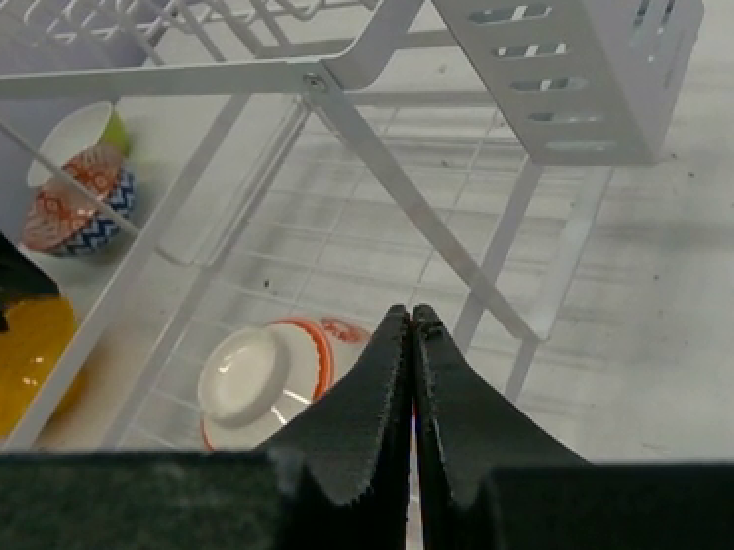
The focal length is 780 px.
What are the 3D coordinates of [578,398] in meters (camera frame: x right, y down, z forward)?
(0.105, 0.061, 0.387)

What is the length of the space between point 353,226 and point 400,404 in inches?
17.91

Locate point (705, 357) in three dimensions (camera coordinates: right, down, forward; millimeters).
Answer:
(160, 39, 361)

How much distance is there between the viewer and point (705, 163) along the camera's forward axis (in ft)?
1.360

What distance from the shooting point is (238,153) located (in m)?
0.686

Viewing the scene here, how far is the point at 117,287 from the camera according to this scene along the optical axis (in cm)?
49.3

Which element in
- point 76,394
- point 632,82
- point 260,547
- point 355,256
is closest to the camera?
point 260,547

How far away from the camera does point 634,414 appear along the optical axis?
0.367 m

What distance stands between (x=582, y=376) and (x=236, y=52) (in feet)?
1.750

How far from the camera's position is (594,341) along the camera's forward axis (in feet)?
1.307

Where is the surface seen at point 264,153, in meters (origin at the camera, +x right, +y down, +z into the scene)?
(-0.085, -0.102, 0.654)

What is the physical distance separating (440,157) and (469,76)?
0.243 feet

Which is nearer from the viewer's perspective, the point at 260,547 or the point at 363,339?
the point at 260,547

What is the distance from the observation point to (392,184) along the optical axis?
26.3cm

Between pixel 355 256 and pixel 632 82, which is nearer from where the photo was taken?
pixel 632 82

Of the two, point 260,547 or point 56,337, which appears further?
point 56,337

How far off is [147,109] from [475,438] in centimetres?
80.8

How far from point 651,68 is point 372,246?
30.0 centimetres

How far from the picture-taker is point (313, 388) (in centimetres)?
37.2

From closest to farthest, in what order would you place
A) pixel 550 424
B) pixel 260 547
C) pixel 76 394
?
pixel 260 547
pixel 550 424
pixel 76 394

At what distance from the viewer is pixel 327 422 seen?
90 millimetres

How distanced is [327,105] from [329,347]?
17.1 cm

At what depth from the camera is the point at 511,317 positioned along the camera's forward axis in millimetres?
329
